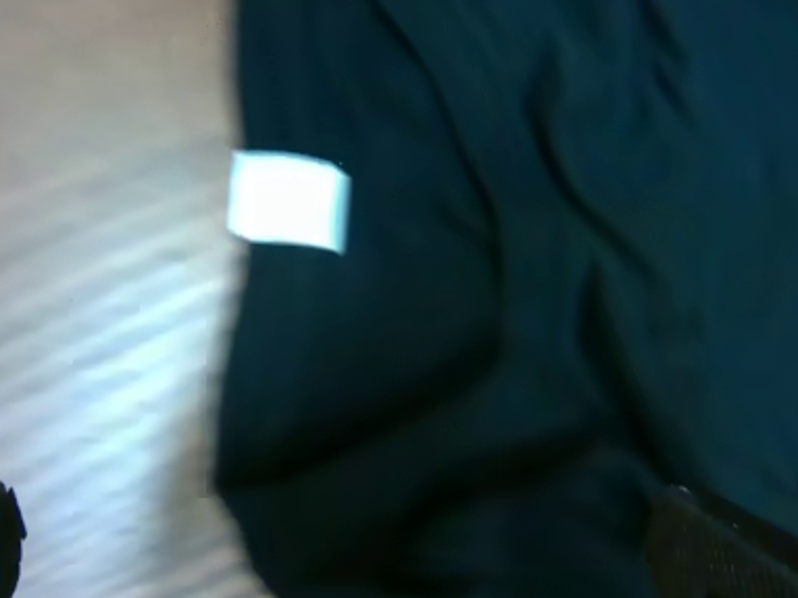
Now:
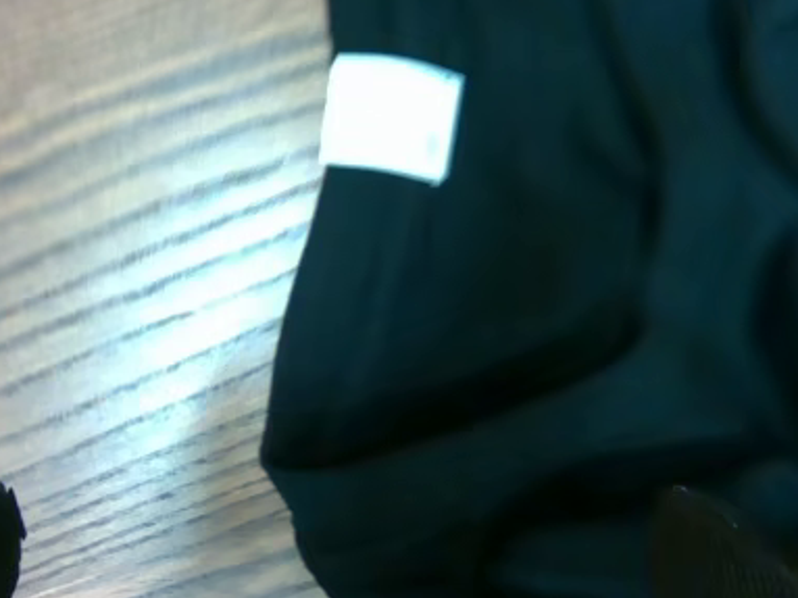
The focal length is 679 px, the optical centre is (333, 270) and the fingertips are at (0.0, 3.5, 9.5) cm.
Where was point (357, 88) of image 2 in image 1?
[264, 180]
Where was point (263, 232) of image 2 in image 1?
[197, 300]
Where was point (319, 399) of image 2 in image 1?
[252, 432]
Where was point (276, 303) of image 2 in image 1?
[209, 358]
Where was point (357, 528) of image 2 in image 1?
[292, 531]
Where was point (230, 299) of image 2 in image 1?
[171, 358]
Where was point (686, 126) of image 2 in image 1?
[516, 194]
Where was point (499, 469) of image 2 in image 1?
[402, 471]
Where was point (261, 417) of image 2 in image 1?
[203, 454]
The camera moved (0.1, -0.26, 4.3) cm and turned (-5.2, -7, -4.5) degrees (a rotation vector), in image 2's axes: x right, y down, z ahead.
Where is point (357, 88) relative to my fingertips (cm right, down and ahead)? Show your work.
Match in image 1: (264, 180)
Lens distortion: small
Without the rotation = (264, 180) rotated by (5.2, 7, 4.5) degrees = (357, 115)
Shift in y = 115 − 88 = 27 px
Pixels from centre = 115 − 270 = -155 px
Depth = (focal length × move down − pixels from centre × move ahead) ÷ shift = (679 × (-0.26) − (-155) × 4.3) ÷ 27 = (-176.54 − (-666.5)) ÷ 27 = 489.96 ÷ 27 = 18.1 cm
Right of the camera = (x − centre x) × depth ÷ focal length = (357 − 333) × 18.1 ÷ 679 = 0.6 cm
Down from the camera = (y − centre y) × depth ÷ focal length = (88 − 270) × 18.1 ÷ 679 = -4.9 cm
Offset = (right, down, depth) − fingertips = (0.6, -4.9, 18.1) − (0.0, 3.5, 9.5) = (0.6, -8.4, 8.6) cm
Between the fingers? no
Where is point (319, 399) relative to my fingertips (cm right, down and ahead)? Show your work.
Match in image 1: (252, 432)
Lens distortion: small
Without the rotation = (252, 432) rotated by (5.2, 7, 4.5) degrees = (326, 364)
Shift in y = 364 − 399 = -35 px
Pixels from centre = 364 − 270 = 94 px
Depth = (focal length × move down − pixels from centre × move ahead) ÷ shift = (679 × (-0.26) − 94 × 4.3) ÷ (-35) = (-176.54 − 404.2) ÷ (-35) = -580.74 ÷ (-35) = 16.6 cm
Right of the camera = (x − centre x) × depth ÷ focal length = (319 − 333) × 16.6 ÷ 679 = -0.3 cm
Down from the camera = (y − centre y) × depth ÷ focal length = (399 − 270) × 16.6 ÷ 679 = 3.2 cm
Offset = (right, down, depth) − fingertips = (-0.3, 3.2, 16.6) − (0.0, 3.5, 9.5) = (-0.3, -0.3, 7.1) cm
Between the fingers? no
